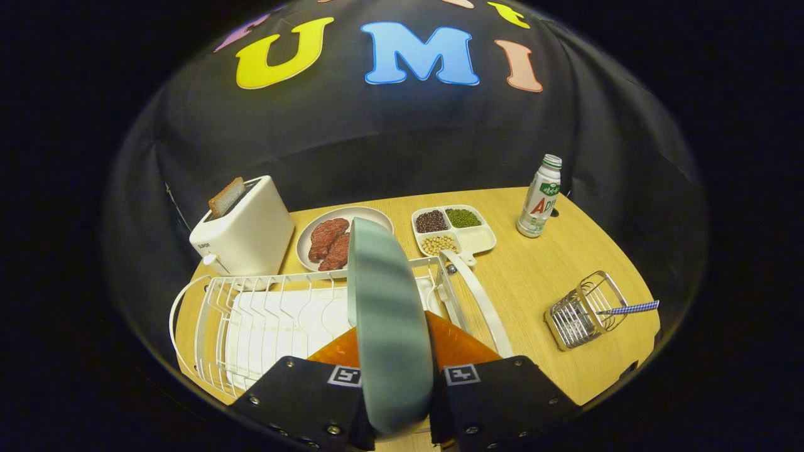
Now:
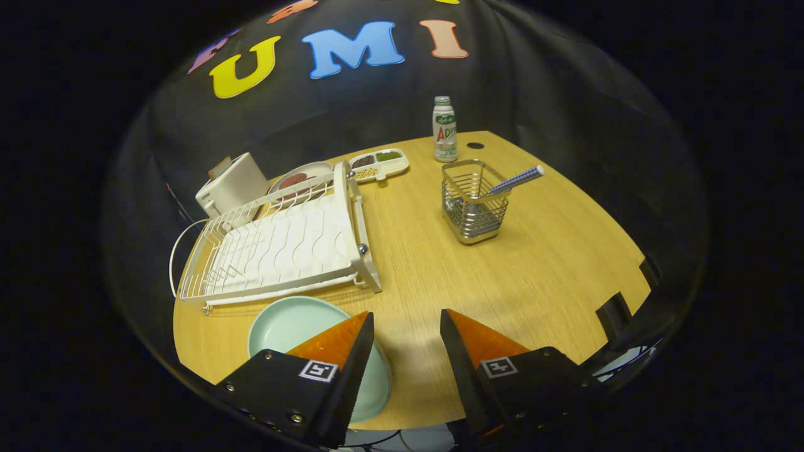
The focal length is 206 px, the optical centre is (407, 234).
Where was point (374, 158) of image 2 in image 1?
[445, 217]
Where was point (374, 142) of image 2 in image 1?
[430, 184]
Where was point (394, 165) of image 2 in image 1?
[475, 236]
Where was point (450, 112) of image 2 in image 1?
[558, 180]
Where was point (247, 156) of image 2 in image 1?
[267, 181]
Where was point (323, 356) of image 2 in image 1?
on the gripper
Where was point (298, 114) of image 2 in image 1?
[340, 130]
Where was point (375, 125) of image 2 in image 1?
[433, 161]
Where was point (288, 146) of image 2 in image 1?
[322, 170]
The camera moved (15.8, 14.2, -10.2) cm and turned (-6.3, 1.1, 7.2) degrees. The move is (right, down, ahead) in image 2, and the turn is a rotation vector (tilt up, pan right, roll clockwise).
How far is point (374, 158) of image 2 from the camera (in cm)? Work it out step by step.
Match in image 1: (445, 217)
Lens distortion: too large to triangulate
Estimated depth: about 53.9 cm
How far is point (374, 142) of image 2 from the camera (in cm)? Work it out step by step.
Match in image 1: (430, 184)
Lens distortion: too large to triangulate
Estimated depth: about 73.2 cm
